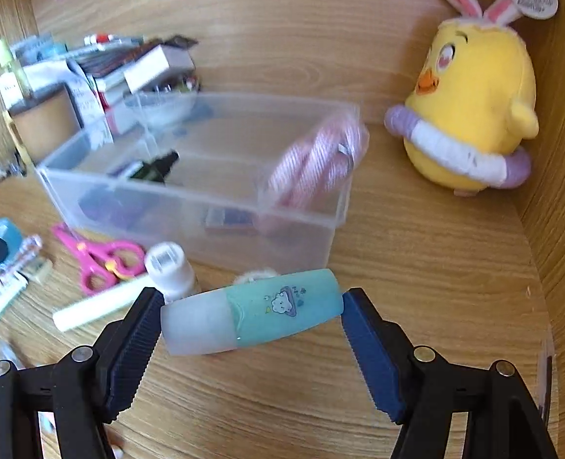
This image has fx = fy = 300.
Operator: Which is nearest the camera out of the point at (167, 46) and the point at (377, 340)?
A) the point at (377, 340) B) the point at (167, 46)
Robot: A)
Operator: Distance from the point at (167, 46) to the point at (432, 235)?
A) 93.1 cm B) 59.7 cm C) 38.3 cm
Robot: C)
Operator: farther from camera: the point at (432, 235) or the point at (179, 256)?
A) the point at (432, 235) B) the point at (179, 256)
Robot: A)
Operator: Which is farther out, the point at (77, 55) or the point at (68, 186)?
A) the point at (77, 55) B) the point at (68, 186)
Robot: A)
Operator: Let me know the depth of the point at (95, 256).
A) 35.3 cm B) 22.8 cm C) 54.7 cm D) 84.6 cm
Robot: B)
